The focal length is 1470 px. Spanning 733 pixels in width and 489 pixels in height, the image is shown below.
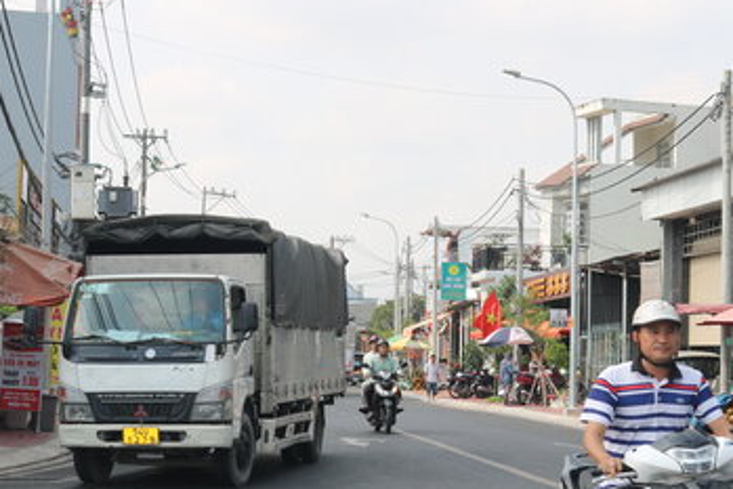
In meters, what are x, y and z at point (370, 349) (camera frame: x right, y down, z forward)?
(0.08, 1.89, 26.34)

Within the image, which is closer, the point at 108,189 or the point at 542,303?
the point at 108,189

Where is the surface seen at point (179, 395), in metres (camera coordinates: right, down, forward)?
(-1.85, 1.51, 14.68)

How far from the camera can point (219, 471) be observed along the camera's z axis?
16128 millimetres

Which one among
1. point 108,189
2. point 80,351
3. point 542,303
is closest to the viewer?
point 80,351

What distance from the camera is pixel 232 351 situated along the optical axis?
15116 millimetres

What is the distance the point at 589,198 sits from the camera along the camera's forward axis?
54452mm

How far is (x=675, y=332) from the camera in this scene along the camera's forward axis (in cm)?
623

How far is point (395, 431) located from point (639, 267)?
22.6 m

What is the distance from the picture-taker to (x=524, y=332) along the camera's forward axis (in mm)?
45234

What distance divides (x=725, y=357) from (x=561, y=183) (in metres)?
36.1

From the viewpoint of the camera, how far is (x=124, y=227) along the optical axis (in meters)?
16.8

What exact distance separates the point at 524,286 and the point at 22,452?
41186mm

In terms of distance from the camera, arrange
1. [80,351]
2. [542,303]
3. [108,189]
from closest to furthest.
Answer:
[80,351] → [108,189] → [542,303]

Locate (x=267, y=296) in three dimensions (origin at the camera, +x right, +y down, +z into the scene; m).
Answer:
(-1.09, 0.59, 16.47)

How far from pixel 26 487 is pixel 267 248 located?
368 centimetres

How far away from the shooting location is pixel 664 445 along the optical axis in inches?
222

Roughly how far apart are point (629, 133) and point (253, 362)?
40.4m

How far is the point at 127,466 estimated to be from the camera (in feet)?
60.0

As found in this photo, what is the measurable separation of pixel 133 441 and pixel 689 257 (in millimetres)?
27924

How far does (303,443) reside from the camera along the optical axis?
1856cm

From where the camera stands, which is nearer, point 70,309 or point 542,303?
point 70,309
